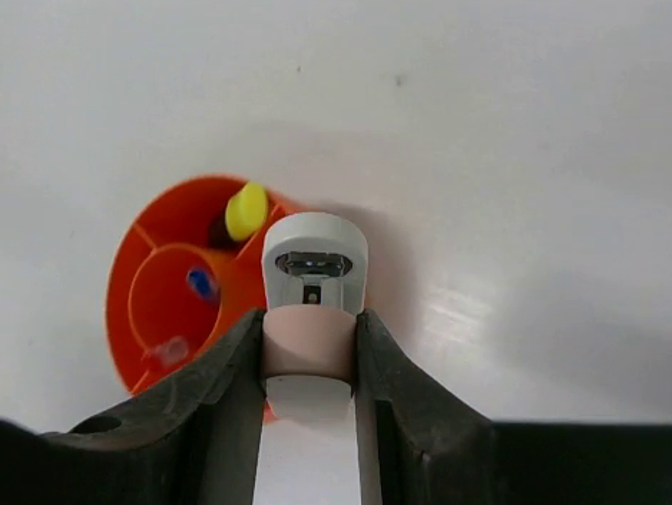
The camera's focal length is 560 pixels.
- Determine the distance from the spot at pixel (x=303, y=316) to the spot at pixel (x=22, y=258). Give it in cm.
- About 48.7cm, straight-line.
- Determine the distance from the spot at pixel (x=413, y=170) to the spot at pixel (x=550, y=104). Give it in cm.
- About 9.4cm, straight-line.
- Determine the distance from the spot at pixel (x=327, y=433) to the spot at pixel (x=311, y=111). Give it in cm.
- About 22.8cm, straight-line.
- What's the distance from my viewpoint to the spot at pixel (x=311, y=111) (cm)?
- Around 41.3cm.
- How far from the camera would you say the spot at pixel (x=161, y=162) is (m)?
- Its depth is about 0.466m.
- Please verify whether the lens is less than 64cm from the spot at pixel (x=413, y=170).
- Yes
